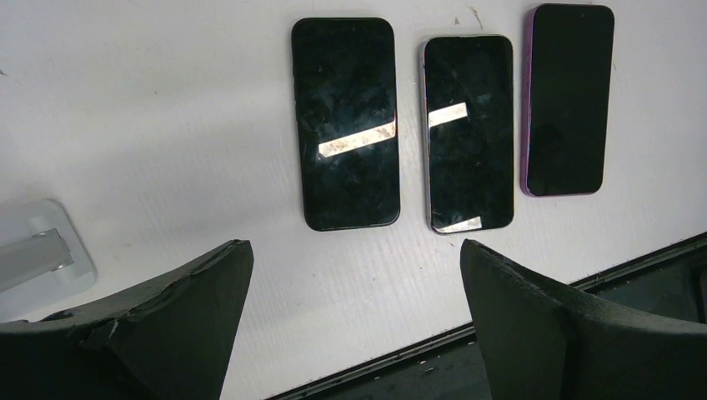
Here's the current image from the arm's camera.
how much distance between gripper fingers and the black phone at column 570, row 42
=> 10.0 inches.
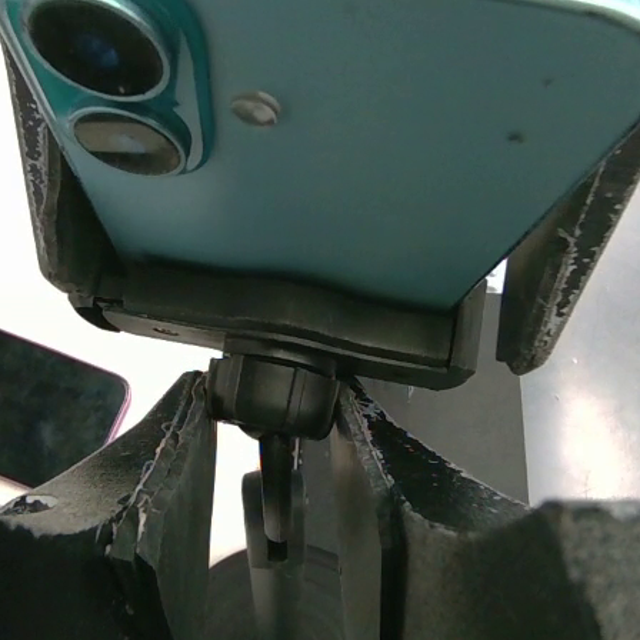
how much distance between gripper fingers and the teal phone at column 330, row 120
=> 3.4 inches.
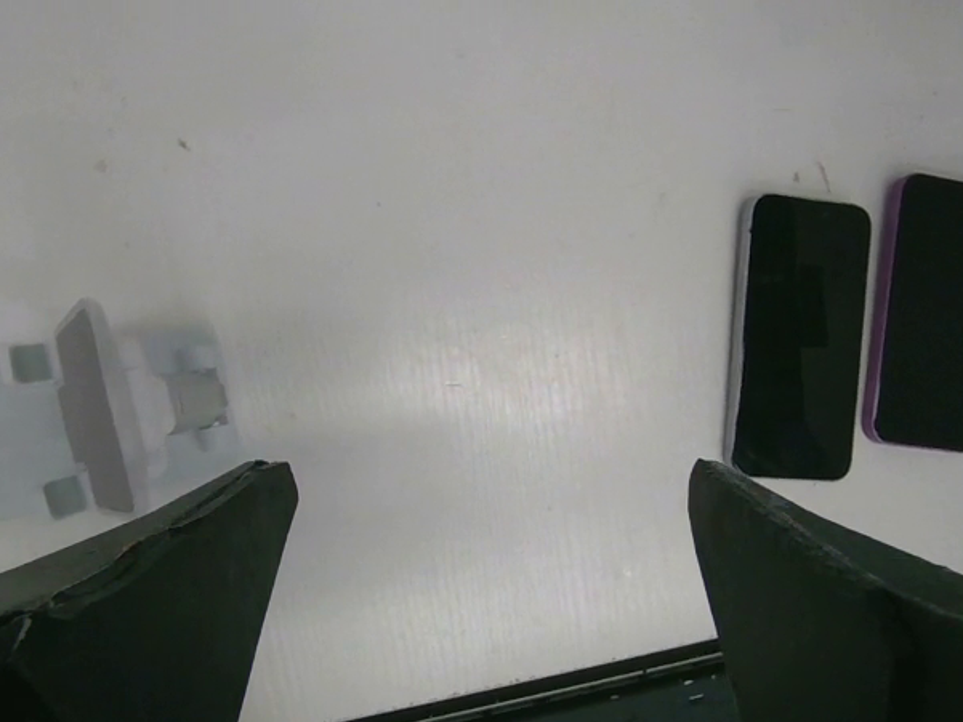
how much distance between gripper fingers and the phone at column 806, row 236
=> 11.2 inches.
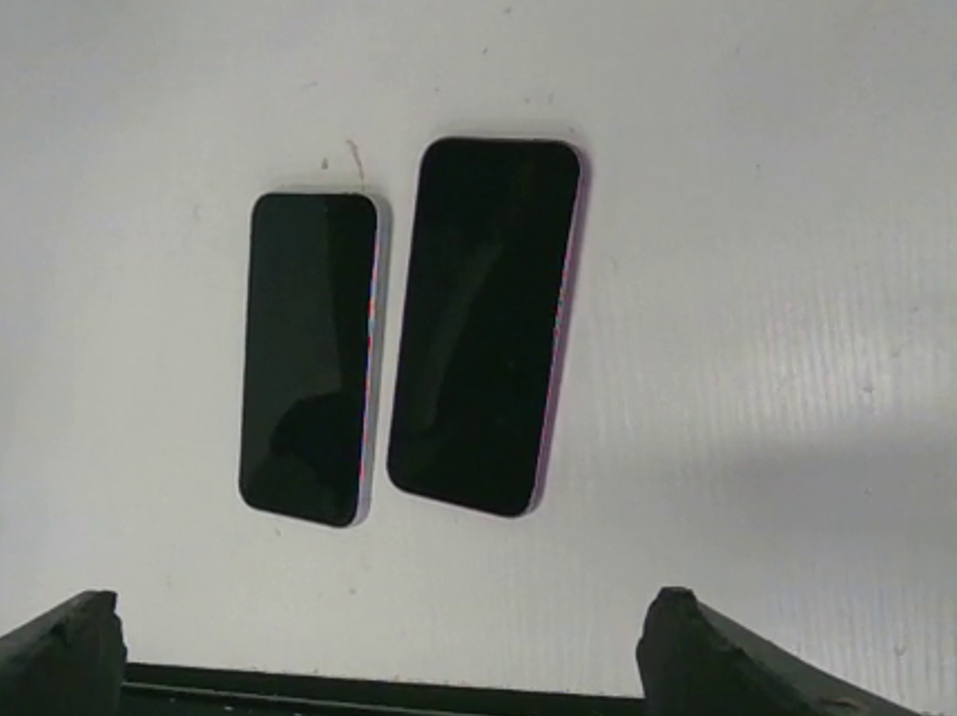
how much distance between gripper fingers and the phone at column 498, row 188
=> 10.5 inches.
